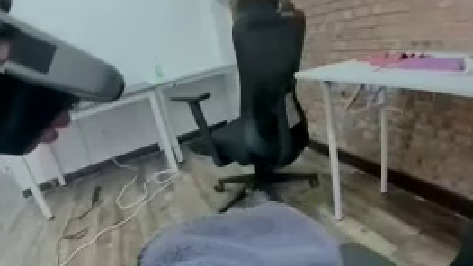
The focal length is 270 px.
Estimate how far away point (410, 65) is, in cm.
71.9
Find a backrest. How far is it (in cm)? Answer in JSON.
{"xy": [267, 35], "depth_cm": 101.6}
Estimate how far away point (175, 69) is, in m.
2.567
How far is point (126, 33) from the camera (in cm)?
231.1
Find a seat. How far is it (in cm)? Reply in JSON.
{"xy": [267, 137], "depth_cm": 117.4}
